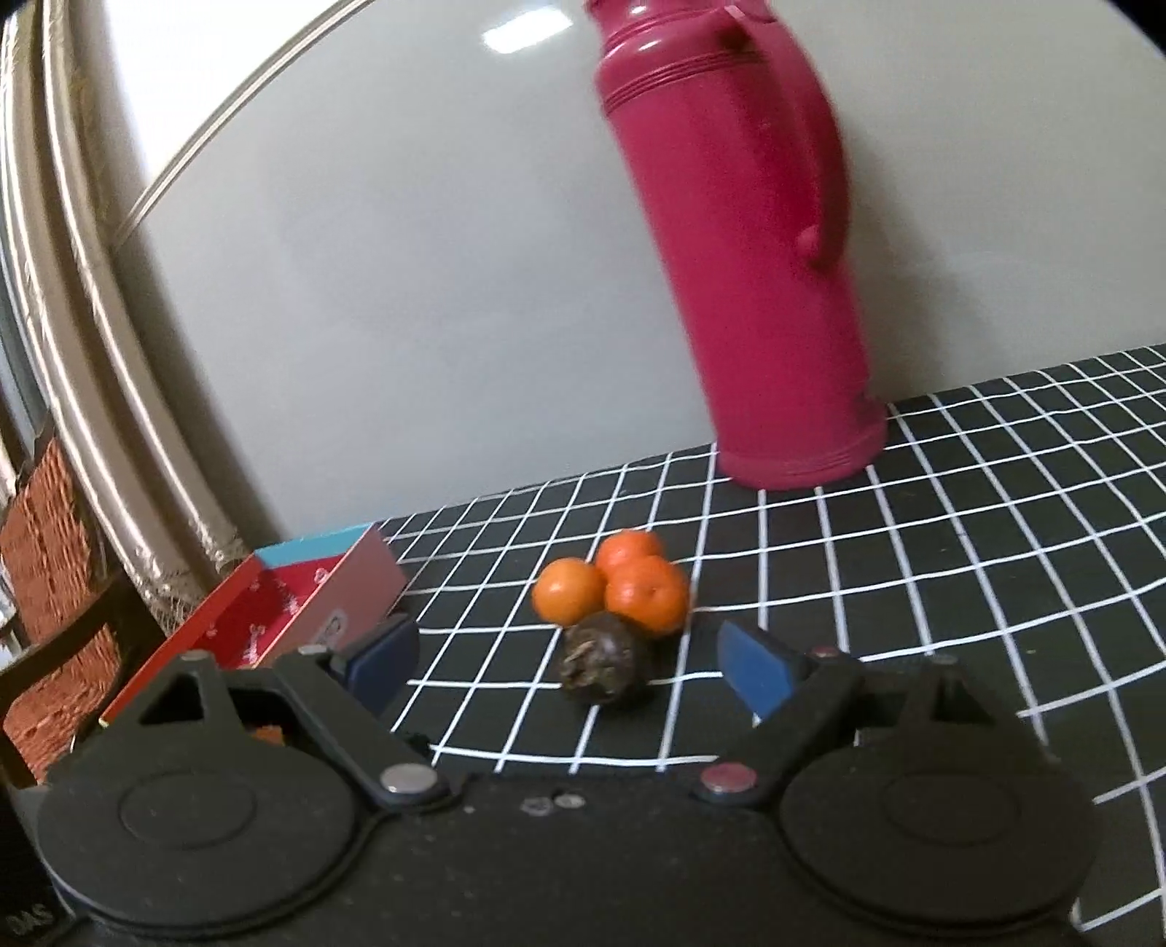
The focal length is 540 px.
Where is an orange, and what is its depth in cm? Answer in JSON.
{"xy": [646, 590], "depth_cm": 25.6}
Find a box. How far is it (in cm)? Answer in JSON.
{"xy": [240, 619], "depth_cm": 42.5}
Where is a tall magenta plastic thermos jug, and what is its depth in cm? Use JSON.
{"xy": [714, 100], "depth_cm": 23.7}
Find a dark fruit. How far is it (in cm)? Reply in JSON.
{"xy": [605, 659], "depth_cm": 23.2}
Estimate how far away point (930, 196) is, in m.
0.309
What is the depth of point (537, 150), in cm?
39.1
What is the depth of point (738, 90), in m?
0.230
